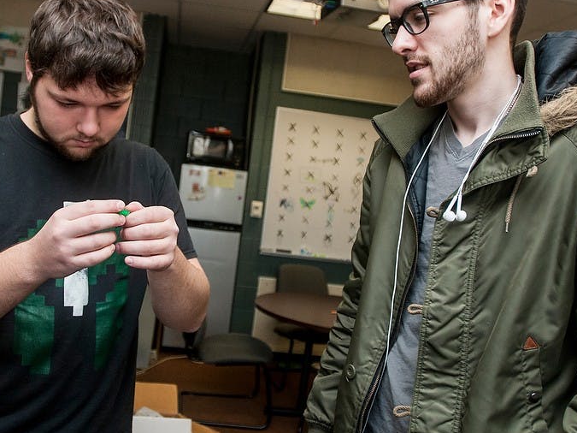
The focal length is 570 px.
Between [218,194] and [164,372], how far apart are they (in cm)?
162

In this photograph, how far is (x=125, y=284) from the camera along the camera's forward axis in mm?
1123

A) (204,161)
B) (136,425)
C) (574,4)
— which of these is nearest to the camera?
(136,425)

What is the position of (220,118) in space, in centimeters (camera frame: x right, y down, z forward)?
(-74, -107, 611)

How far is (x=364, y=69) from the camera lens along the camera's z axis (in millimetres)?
5396

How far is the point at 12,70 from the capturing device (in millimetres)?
4819

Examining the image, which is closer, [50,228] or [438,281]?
[50,228]

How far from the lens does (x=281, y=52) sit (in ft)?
17.2

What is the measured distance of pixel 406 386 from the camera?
3.72 feet

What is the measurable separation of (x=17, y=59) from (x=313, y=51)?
2.69m

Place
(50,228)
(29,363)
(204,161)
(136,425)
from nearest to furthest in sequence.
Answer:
1. (50,228)
2. (29,363)
3. (136,425)
4. (204,161)

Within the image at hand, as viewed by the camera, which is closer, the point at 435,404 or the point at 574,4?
the point at 435,404

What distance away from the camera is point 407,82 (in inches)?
218

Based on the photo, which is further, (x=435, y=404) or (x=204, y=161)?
(x=204, y=161)

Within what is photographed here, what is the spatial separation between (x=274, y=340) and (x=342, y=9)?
10.2 feet

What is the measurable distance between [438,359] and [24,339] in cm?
75

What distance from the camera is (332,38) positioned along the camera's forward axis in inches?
207

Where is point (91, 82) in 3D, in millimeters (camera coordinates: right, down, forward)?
(-350, -239, 978)

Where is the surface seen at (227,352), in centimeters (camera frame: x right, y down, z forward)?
(-39, 85, 359)

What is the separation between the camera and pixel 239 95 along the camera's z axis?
241 inches

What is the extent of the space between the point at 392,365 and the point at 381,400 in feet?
0.25

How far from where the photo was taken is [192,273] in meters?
1.10

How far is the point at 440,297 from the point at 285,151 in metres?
4.31
